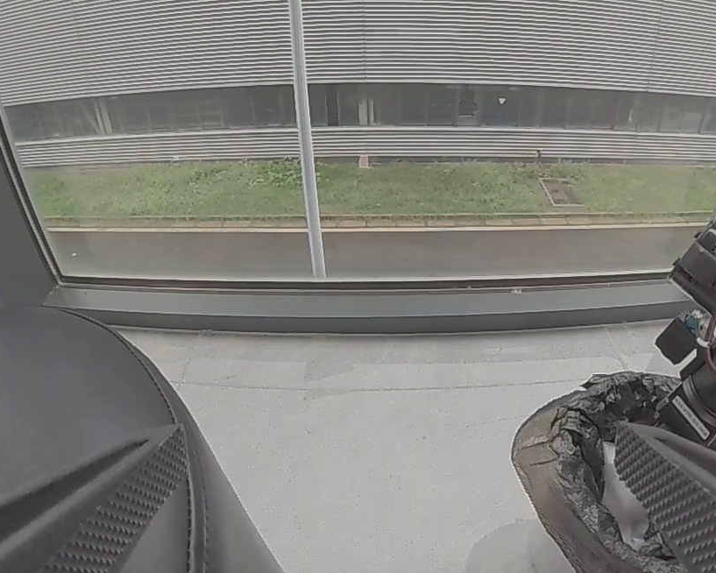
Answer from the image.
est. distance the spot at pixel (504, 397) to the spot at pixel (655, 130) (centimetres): 53.4
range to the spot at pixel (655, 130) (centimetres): 65.8
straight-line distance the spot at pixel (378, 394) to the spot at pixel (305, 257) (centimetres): 28.8
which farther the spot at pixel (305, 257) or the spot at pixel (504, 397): spot at pixel (305, 257)
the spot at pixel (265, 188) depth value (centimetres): 77.0
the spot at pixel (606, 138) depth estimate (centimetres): 67.7
